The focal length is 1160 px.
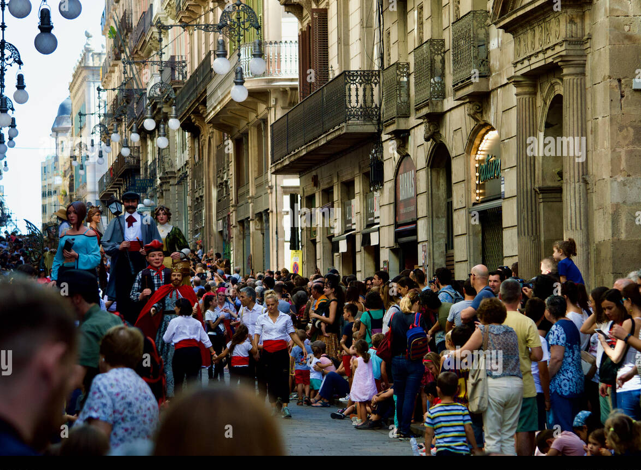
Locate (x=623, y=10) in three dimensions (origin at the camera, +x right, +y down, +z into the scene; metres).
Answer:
(3.93, -2.91, 15.07)

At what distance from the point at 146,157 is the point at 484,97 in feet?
170

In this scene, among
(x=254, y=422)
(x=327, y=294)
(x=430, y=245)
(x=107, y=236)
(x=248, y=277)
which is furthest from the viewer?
(x=248, y=277)

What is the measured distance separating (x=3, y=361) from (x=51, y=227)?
141ft

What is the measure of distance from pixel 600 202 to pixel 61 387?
13585 mm

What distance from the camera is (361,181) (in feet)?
91.6

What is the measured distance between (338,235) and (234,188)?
13.5 m

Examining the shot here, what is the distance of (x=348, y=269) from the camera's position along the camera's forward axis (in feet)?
100.0

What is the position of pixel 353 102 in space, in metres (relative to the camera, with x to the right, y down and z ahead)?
(0.74, -2.96, 25.78)

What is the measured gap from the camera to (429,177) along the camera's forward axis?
22730 millimetres

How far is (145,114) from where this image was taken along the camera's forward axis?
60.7m

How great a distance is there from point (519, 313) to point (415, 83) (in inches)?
511

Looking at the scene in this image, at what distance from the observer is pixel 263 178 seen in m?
38.7

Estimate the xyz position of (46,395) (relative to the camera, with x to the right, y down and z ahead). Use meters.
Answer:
(-0.58, 0.34, 2.46)

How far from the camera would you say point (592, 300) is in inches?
422

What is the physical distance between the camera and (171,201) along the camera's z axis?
60.8m

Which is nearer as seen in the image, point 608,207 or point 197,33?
point 608,207

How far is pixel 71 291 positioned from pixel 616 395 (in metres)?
4.74

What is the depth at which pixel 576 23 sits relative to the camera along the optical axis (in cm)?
1581

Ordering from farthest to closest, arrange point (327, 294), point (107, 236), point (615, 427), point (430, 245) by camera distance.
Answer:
1. point (430, 245)
2. point (327, 294)
3. point (107, 236)
4. point (615, 427)

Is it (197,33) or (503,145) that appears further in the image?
(197,33)

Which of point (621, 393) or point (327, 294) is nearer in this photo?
point (621, 393)

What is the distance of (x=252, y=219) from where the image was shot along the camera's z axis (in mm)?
39676
